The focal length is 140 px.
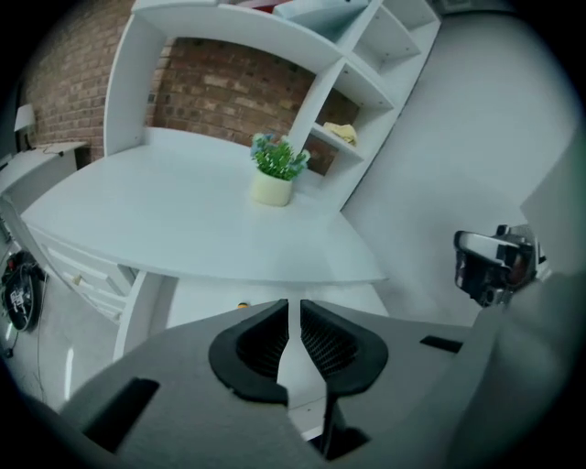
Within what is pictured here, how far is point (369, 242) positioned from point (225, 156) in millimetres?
911

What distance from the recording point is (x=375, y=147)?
453 millimetres

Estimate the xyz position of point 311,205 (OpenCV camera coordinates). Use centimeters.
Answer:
(6.9, -9.9, 52.0)

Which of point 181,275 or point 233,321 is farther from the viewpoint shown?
point 181,275

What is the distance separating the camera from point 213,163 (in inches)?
18.06

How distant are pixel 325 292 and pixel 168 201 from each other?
0.470 metres

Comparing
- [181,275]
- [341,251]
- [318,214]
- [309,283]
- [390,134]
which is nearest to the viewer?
[181,275]

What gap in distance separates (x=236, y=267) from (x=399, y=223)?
782mm

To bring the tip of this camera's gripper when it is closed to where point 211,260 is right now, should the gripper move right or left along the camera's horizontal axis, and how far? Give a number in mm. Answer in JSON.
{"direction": "left", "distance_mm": 138}

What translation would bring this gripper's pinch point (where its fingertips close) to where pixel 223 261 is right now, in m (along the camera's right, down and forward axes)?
(-0.120, -0.005, 0.096)

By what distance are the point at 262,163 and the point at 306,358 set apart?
1.569 ft

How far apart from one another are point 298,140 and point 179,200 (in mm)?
385

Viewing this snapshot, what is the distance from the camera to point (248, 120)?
21.33 inches

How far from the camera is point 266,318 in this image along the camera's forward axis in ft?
0.255

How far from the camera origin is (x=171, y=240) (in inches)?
7.29

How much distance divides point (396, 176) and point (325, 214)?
0.560 m

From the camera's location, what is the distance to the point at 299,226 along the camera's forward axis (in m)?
0.377

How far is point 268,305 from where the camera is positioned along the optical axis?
95 millimetres

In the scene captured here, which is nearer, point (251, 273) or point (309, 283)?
point (251, 273)

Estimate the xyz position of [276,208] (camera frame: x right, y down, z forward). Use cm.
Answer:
(-4.8, -6.7, 39.6)

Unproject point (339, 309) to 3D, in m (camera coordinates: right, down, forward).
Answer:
(0.028, 0.048, 0.076)

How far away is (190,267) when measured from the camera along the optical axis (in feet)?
0.567

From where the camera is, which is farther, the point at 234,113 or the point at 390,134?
the point at 390,134

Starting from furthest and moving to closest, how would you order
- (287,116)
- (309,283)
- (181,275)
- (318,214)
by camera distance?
(287,116), (318,214), (309,283), (181,275)

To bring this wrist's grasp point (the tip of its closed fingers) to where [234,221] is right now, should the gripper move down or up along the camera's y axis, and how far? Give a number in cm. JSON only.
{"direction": "up", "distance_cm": 7.6}

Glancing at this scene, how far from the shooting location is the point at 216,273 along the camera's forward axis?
0.611 feet

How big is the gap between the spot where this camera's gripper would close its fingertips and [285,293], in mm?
259
